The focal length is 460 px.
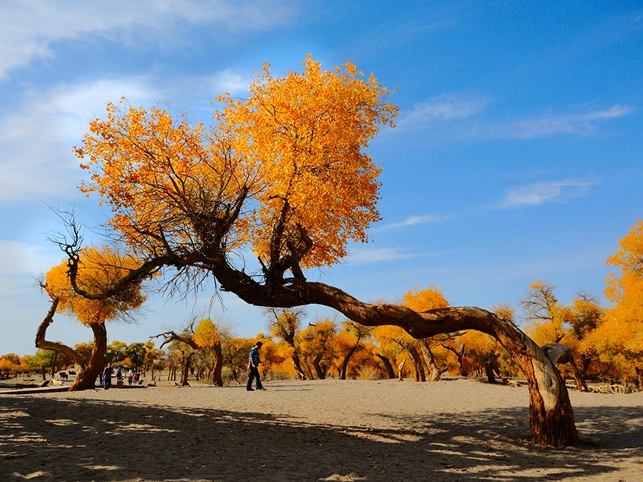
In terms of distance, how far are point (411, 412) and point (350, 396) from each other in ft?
18.0

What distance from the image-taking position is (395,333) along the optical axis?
33410mm

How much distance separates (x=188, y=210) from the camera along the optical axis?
12285 mm

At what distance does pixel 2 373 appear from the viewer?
63332 millimetres

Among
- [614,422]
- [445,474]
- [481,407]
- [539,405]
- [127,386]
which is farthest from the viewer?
[127,386]

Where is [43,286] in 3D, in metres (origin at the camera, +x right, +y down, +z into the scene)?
(-15.58, 2.52, 25.72)

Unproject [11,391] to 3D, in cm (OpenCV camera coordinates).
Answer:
(-1688, 820, 2501)

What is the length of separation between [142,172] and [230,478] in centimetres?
862

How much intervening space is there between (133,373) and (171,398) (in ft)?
116

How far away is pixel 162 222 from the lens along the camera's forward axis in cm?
1234

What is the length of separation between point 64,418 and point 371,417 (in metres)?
8.72

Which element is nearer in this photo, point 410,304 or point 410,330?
point 410,330

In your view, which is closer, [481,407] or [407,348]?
[481,407]

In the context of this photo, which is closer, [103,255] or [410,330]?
[410,330]

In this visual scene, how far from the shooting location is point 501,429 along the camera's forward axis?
509 inches

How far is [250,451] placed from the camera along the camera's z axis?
9.56 meters

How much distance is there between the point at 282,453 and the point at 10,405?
978 cm

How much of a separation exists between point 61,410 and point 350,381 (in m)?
23.4

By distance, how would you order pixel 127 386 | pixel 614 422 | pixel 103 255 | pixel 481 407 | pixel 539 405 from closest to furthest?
pixel 539 405
pixel 614 422
pixel 481 407
pixel 103 255
pixel 127 386

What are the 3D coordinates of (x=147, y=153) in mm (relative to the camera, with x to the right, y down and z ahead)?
(-4837, -2440, 12760)

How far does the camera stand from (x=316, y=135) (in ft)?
41.7

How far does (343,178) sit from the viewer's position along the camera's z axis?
1275 centimetres

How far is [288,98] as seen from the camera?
1306cm
